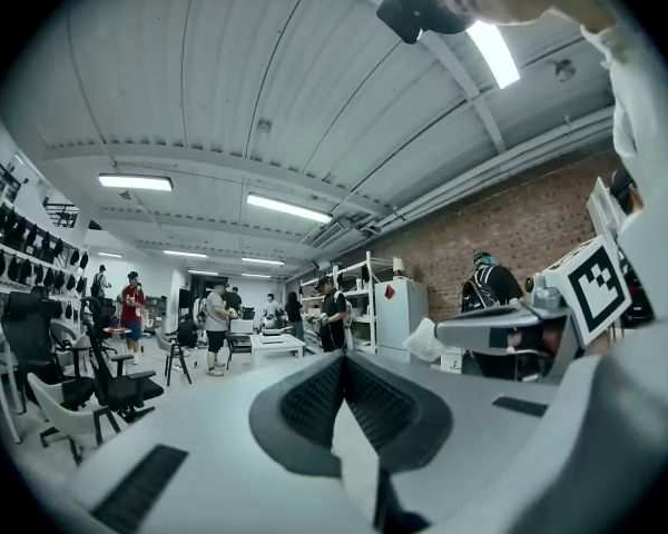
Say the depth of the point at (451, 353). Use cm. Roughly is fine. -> roughly 129 centimetres
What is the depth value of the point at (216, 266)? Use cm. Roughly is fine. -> roughly 477 centimetres
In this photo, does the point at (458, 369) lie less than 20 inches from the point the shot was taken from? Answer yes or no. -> no
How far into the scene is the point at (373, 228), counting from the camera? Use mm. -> roughly 2827 millimetres
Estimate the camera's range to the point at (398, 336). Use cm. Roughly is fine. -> roughly 182 centimetres
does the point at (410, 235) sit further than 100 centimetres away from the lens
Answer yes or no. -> yes
